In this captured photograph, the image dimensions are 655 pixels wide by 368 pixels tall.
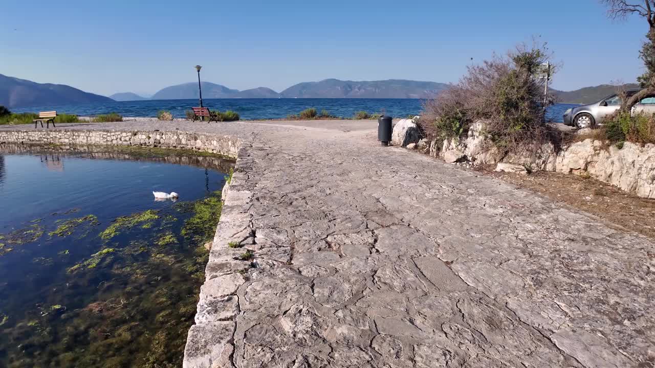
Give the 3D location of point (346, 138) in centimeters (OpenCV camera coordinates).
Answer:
(64, -153, 1205)

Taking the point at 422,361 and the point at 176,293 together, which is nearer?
the point at 422,361

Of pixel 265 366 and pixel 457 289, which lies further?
pixel 457 289

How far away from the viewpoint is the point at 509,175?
6918 mm

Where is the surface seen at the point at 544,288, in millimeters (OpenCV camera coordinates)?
(1798, 862, 2979)

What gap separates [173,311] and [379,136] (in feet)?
26.3

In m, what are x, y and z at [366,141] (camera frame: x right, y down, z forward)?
(1.21, -1.34, 11.27)

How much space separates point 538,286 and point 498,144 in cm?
515

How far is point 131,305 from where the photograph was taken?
3.89 metres

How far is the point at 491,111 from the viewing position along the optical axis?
776 centimetres

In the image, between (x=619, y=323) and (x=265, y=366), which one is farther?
(x=619, y=323)

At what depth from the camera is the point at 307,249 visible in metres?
3.66

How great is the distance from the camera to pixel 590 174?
6434 mm

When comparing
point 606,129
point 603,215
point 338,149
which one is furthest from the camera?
point 338,149

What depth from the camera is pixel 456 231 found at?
4.18 m

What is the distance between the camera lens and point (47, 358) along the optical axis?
321cm

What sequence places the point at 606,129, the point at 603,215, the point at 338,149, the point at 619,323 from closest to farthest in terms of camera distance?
the point at 619,323 → the point at 603,215 → the point at 606,129 → the point at 338,149

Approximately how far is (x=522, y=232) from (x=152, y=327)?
4077 millimetres

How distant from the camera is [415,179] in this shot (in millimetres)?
6543

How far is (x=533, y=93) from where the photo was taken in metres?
7.48

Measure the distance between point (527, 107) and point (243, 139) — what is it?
838 cm

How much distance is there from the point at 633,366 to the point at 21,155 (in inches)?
718

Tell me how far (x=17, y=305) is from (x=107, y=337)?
1.59 metres
